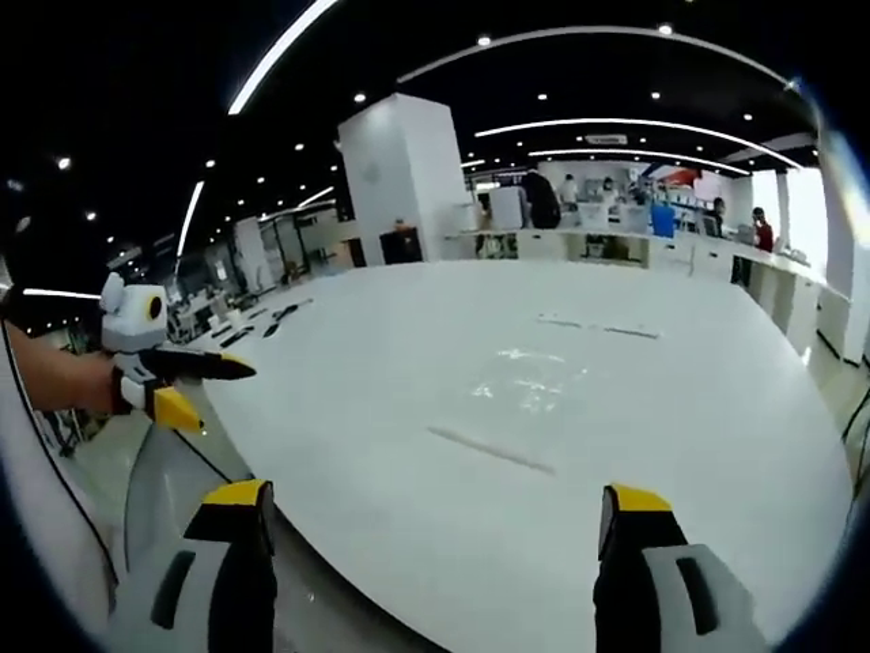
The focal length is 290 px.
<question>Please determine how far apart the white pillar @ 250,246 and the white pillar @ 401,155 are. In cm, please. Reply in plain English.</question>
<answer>The real-world distance between the white pillar @ 250,246 and the white pillar @ 401,155 is approximately 435.9 cm.</answer>
